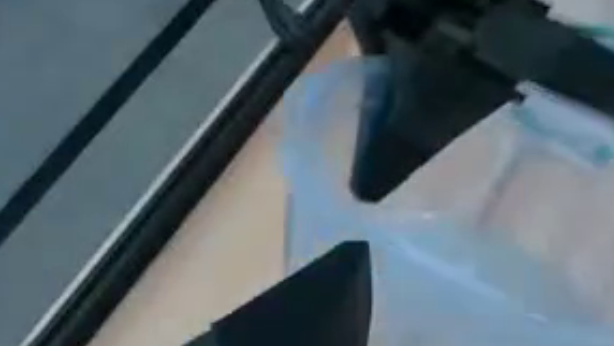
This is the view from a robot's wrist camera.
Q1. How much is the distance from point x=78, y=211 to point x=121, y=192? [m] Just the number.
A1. 0.11

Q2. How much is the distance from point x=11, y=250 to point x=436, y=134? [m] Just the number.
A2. 1.76

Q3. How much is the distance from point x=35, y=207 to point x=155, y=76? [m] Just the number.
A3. 0.45

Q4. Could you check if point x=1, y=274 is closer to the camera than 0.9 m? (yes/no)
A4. No.

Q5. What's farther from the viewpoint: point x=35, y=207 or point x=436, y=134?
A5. point x=35, y=207

